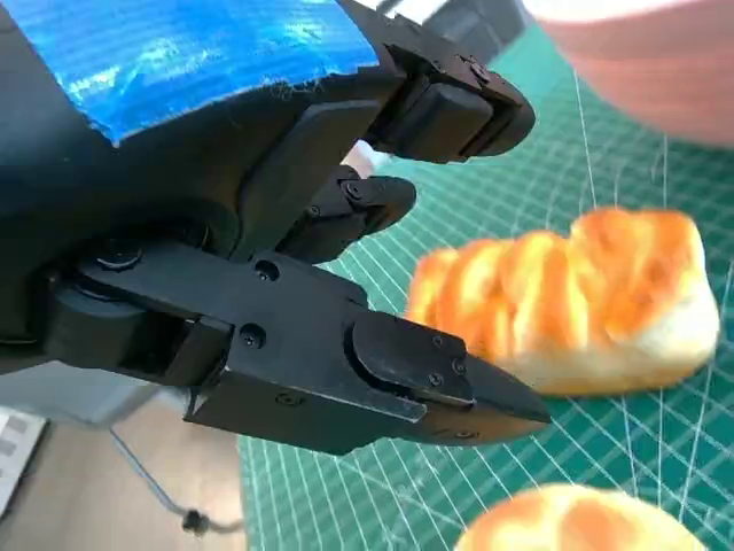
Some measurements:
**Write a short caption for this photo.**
Robot hand reaching near bread loaves

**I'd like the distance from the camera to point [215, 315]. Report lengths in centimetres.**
6.5

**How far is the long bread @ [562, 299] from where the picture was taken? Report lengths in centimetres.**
14.2

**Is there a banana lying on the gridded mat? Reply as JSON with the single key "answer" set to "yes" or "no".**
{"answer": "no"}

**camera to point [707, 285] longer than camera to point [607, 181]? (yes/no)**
no

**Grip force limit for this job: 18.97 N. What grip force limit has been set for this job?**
The grip force limit is set to 18.97 N.

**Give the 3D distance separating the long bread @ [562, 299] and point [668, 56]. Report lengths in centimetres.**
7.7

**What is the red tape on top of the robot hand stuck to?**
The tape is actually blue, and it is stuck to the black body of the robot hand.

